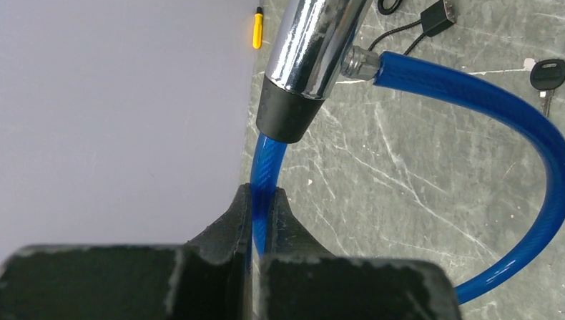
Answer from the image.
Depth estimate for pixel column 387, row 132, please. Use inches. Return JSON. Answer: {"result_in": 17.4}
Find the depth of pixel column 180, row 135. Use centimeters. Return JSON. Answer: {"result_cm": 69.9}
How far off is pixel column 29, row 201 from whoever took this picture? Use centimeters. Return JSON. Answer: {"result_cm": 56.2}
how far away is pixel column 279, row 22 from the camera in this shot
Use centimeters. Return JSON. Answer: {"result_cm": 68.9}
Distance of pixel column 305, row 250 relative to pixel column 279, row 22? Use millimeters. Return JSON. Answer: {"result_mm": 697}
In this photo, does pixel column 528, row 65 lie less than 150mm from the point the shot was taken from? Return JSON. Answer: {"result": false}
